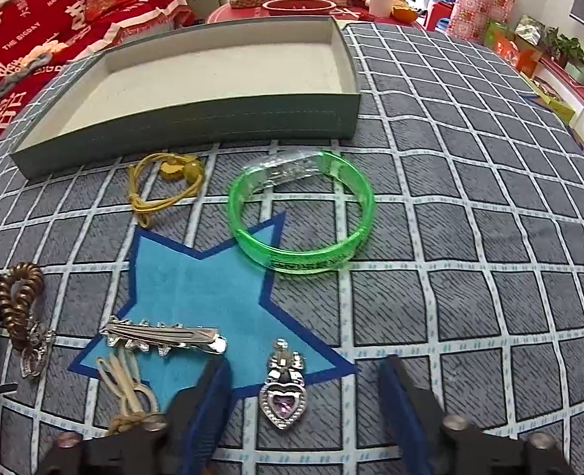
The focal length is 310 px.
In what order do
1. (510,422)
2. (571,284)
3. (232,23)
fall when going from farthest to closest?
(232,23)
(571,284)
(510,422)

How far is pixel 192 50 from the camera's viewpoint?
317mm

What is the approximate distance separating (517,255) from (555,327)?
0.048 metres

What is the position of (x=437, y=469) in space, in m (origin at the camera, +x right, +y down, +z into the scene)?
(0.035, 0.054, 0.053)

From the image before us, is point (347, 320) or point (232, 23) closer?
point (347, 320)

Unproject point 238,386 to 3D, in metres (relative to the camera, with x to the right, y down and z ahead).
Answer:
(-0.022, 0.060, 0.115)

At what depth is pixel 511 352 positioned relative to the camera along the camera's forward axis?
11.5 centimetres

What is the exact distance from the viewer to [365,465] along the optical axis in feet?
0.309

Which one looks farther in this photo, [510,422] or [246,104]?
[246,104]

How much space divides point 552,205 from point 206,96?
286 millimetres

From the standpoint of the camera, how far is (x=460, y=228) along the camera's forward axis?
15.8 centimetres

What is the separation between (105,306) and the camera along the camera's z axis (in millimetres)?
138

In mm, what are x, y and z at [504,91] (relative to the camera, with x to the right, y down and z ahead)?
(244, -184, 277)

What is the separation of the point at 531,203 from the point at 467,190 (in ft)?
0.183

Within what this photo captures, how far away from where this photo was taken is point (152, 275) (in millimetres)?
147

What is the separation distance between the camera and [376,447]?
98 millimetres

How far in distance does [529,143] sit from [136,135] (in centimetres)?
32.1

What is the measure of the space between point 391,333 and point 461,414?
4.8cm

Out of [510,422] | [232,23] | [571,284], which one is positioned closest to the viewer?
[510,422]

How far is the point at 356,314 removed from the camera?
0.430 feet

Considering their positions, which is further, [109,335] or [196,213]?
[196,213]

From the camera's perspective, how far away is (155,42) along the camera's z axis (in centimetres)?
30.6

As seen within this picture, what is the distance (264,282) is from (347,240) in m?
0.043
